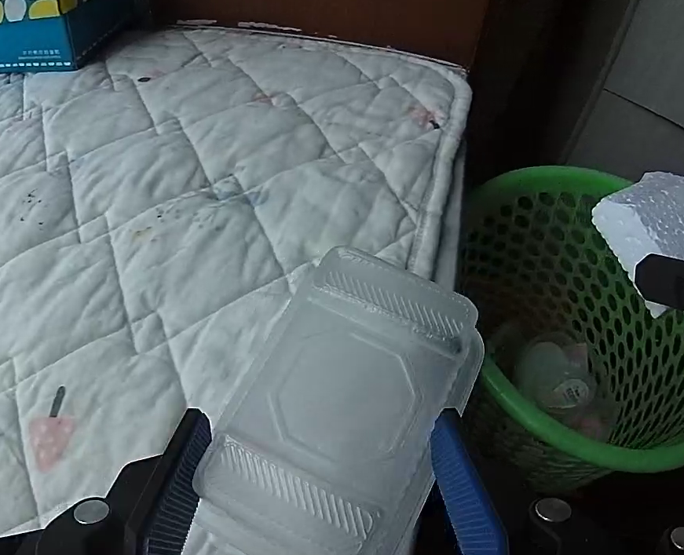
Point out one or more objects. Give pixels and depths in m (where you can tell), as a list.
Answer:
- foam block (663, 234): 0.166 m
- clear plastic clamshell container (343, 414)
- basket (570, 250): 0.442 m
- blue tissue box (21, 23): 0.288 m
- quilted white mattress (43, 250): 0.226 m

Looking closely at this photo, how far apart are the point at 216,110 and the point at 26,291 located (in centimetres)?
17.0

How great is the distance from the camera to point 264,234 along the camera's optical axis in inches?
9.53

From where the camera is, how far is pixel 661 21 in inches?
17.70

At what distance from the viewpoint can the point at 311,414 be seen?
0.114 meters

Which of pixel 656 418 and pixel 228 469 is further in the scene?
pixel 656 418

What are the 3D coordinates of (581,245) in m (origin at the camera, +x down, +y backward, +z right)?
(-0.033, -0.435, 0.236)

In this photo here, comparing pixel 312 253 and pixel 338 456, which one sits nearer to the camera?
pixel 338 456

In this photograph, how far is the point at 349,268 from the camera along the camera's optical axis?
15.3cm

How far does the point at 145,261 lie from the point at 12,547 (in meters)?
0.179

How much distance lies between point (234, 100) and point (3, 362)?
223mm

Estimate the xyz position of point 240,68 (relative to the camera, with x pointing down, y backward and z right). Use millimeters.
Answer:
(-160, -340, -75)

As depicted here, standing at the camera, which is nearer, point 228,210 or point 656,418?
point 228,210

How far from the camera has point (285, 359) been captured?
0.130 m

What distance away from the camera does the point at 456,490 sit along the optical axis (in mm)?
93

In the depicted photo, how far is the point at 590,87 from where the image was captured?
0.580 m

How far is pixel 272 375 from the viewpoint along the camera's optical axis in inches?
4.96

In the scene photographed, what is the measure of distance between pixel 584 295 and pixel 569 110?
33.2cm
